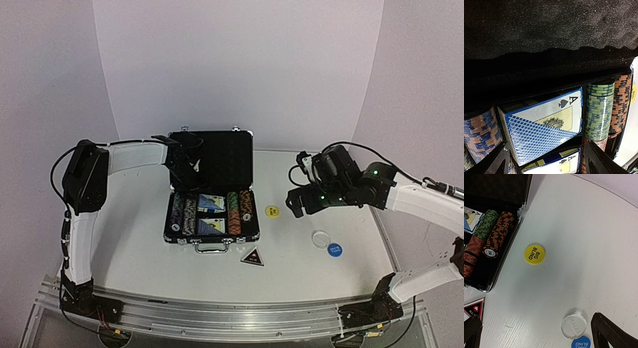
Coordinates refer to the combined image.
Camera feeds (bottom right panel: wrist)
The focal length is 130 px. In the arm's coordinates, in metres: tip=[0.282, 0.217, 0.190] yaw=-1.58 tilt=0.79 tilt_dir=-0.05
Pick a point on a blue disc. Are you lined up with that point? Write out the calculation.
Blue disc: at (583, 343)
Spot straight below the gripper: (532, 308)
Error right in the image ≈ 0.119 m
Error up in the image ≈ -0.095 m
Image right, in the arm's axes = (cos(yaw), sin(yaw)) = (cos(-1.58), sin(-1.58)) = (-0.009, -1.000)
Image up, in the arm's axes = (-sin(yaw), cos(yaw)) = (1.000, -0.009)
Move = error right × image right + error up × image up = 0.119 × (-0.009, -1.000) + (-0.095) × (1.000, -0.009) = (-0.096, -0.118) m
Goal = tip + move = (0.282, 0.217) + (-0.096, -0.118) = (0.186, 0.099) m
Distance to move = √((-0.096)² + (-0.118)²) = 0.152 m
Lined up (within 0.02 m)? 0.152 ≥ 0.02, so no
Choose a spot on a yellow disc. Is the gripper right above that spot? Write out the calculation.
Yellow disc: at (534, 254)
Spot straight below the gripper: (532, 308)
Error right in the image ≈ 0.006 m
Error up in the image ≈ 0.128 m
Image right, in the arm's axes = (cos(yaw), sin(yaw)) = (cos(-1.58), sin(-1.58)) = (-0.009, -1.000)
Image up, in the arm's axes = (-sin(yaw), cos(yaw)) = (1.000, -0.009)
Move = error right × image right + error up × image up = 0.006 × (-0.009, -1.000) + 0.128 × (1.000, -0.009) = (0.128, -0.007) m
Goal = tip + move = (0.282, 0.217) + (0.128, -0.007) = (0.410, 0.210) m
Distance to move = √(0.128² + (-0.007)²) = 0.128 m
Lined up (within 0.02 m)? 0.128 ≥ 0.02, so no
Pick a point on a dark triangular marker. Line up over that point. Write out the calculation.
Dark triangular marker: at (474, 307)
Spot straight below the gripper: (532, 308)
Error right in the image ≈ -0.136 m
Error up in the image ≈ -0.004 m
Image right, in the arm's axes = (cos(yaw), sin(yaw)) = (cos(-1.58), sin(-1.58)) = (-0.009, -1.000)
Image up, in the arm's axes = (-sin(yaw), cos(yaw)) = (1.000, -0.009)
Move = error right × image right + error up × image up = -0.136 × (-0.009, -1.000) + (-0.004) × (1.000, -0.009) = (-0.003, 0.136) m
Goal = tip + move = (0.282, 0.217) + (-0.003, 0.136) = (0.279, 0.353) m
Distance to move = √((-0.003)² + 0.136²) = 0.136 m
Already lined up (within 0.02 m)? 0.136 ≥ 0.02, so no
